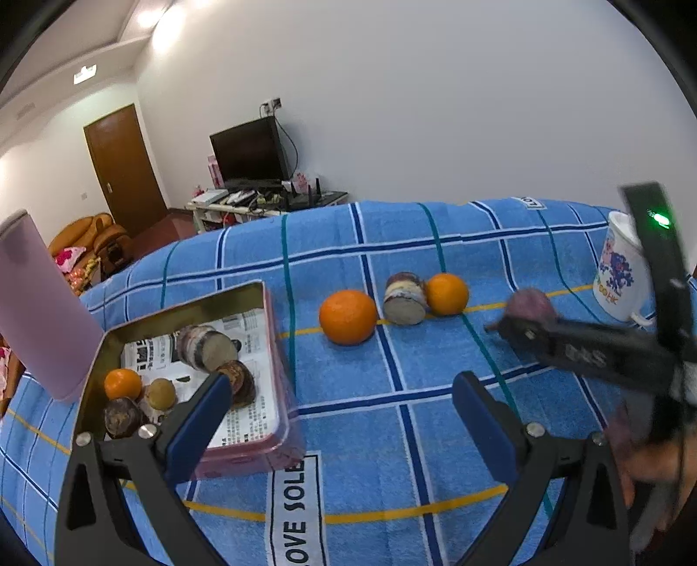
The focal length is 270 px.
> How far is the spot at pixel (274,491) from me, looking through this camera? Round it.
Roughly 13cm.
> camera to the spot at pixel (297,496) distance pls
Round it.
Roughly 13cm.
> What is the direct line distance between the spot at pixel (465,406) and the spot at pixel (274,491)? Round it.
Roughly 13cm.
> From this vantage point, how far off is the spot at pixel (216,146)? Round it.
Roughly 167cm.
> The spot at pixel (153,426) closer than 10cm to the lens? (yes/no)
Yes.
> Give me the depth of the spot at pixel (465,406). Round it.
Roughly 9cm.
